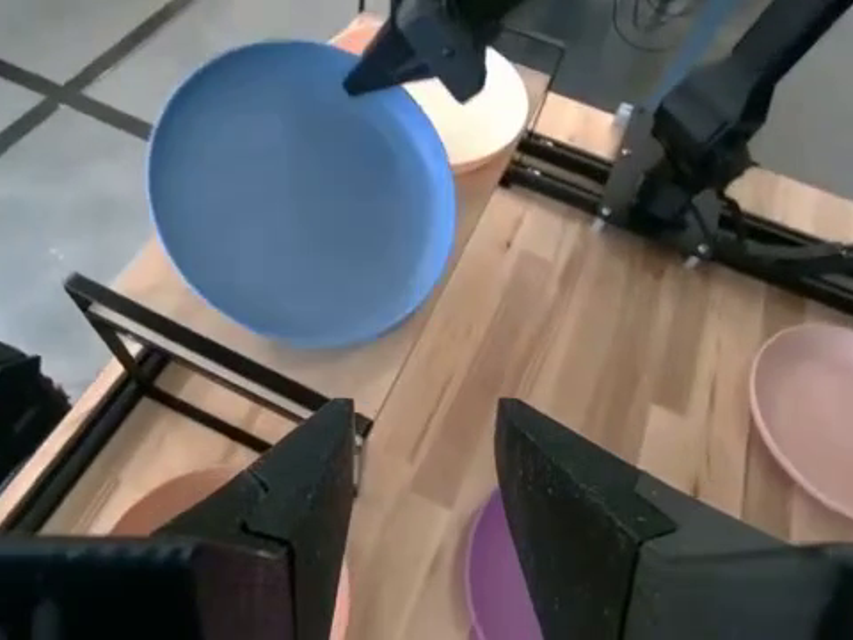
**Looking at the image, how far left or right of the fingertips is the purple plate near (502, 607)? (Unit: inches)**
right: 3.1 in

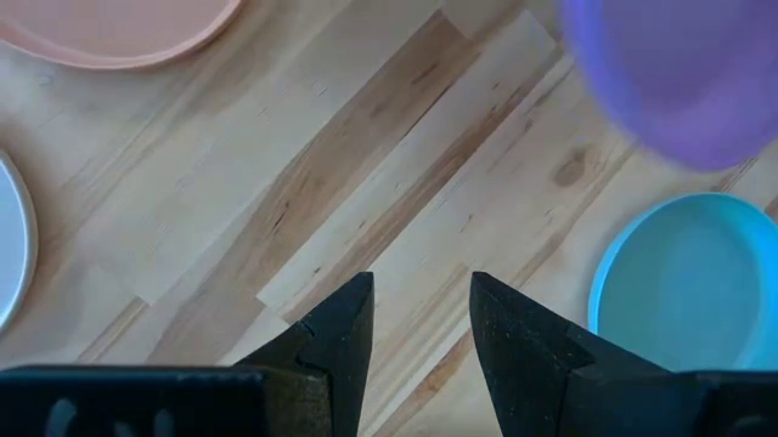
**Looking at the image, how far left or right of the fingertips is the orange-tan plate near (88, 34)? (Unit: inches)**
left: 7.6 in

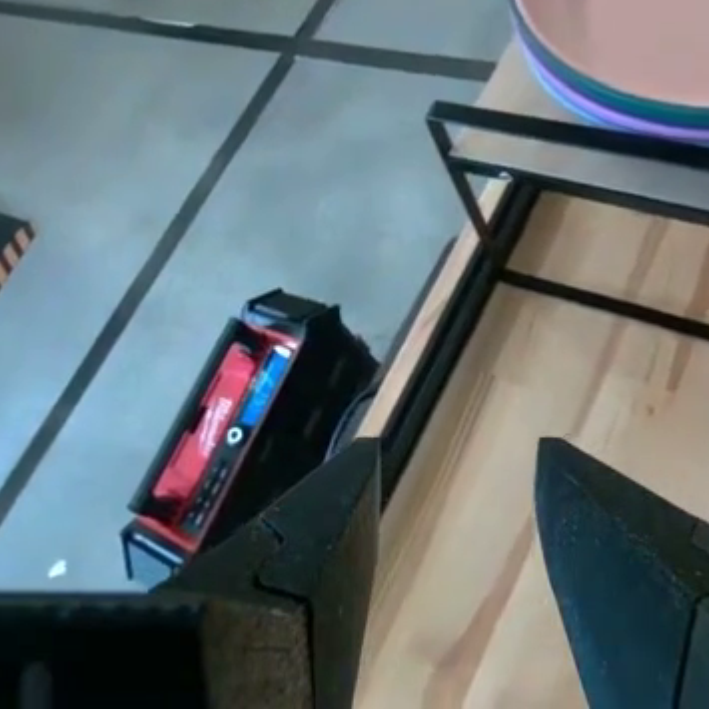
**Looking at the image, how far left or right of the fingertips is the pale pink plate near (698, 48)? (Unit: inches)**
right: 4.5 in

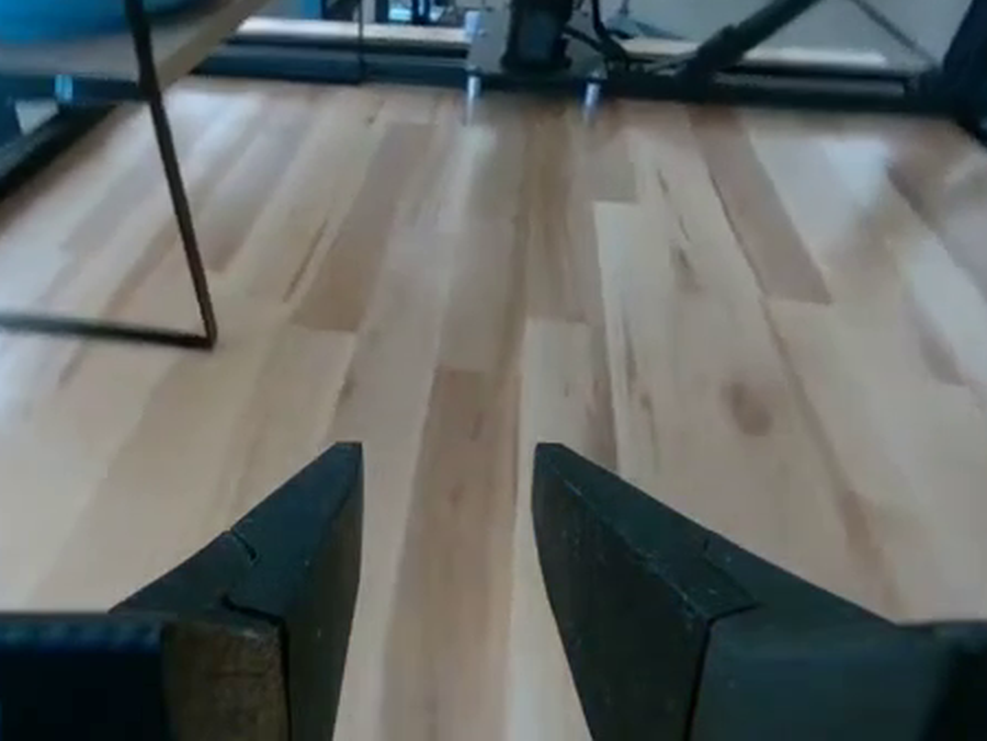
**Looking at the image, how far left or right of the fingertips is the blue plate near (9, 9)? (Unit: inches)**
left: 6.4 in

